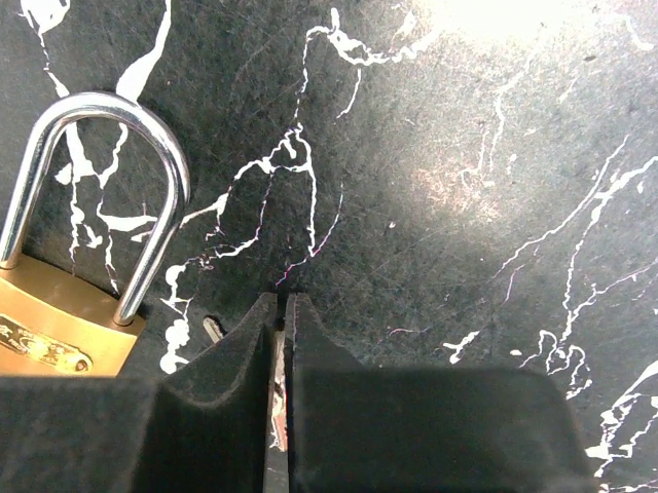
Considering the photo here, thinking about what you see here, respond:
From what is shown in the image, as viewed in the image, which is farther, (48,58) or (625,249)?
(625,249)

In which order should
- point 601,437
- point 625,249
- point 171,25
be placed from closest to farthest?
point 171,25 < point 625,249 < point 601,437

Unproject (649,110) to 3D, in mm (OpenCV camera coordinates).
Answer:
(82, -35, 118)

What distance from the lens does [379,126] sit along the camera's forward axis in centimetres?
12.1

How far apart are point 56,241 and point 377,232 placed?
0.346ft

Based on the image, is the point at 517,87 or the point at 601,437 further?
the point at 601,437

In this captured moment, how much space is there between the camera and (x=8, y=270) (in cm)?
13.6

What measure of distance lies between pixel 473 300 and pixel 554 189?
0.139 feet

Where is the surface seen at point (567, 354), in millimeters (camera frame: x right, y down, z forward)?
(83, 38, 159)

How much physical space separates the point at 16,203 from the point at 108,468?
0.408 ft

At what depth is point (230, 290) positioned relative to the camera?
0.490 ft

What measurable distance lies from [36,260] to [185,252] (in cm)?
5.2

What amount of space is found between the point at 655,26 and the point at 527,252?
0.209 ft

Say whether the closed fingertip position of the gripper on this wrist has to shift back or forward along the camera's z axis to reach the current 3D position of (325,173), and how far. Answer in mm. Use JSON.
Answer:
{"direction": "back", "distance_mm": 20}

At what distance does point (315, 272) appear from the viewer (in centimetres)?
14.5

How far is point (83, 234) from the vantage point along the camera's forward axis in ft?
0.461

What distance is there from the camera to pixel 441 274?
0.144m

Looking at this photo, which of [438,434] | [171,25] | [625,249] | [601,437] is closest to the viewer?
[438,434]

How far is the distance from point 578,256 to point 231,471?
12.3 cm

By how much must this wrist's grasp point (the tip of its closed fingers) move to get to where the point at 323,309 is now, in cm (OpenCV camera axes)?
(1.4, 0.2, 0.4)

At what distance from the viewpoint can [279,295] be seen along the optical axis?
0.492 ft

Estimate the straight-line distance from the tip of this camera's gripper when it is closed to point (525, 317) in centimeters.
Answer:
8.1

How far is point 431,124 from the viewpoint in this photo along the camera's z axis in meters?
0.121

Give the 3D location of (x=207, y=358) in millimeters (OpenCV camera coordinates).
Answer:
(-24, 22, 87)

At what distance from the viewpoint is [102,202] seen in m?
0.135

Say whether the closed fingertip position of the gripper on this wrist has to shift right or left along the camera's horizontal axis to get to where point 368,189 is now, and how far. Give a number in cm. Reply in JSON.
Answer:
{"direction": "right", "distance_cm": 2.7}

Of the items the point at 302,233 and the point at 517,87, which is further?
the point at 302,233
